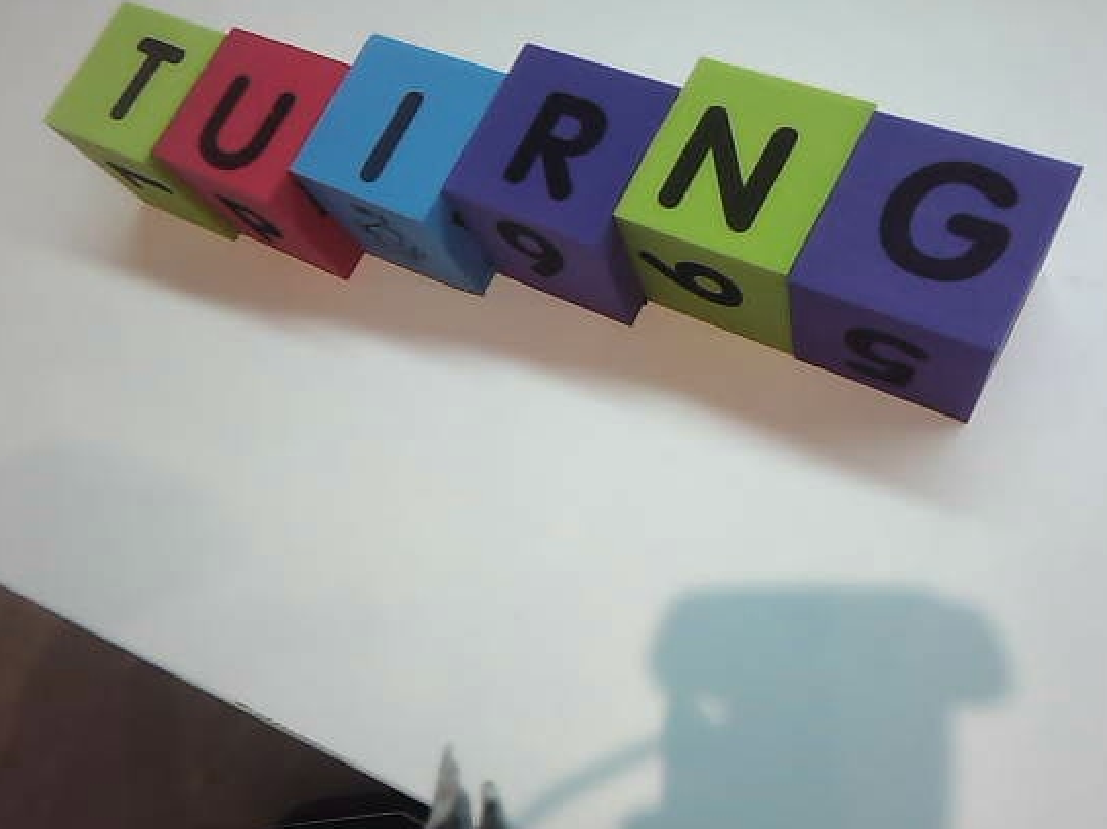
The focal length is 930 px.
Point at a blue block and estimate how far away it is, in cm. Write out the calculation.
Location: (379, 154)
Opposite edges: (380, 256), (447, 56)
Apparent size = √((447 - 380)² + (256 - 56)²) = 211 px
Physical size ≈ 6.6 cm
Distance from the camera = focal length × physical size / apparent size = 930 × 6.6 / 211 = 29.1 cm
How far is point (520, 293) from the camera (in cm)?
30.2
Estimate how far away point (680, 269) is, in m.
0.254
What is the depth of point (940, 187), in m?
0.222
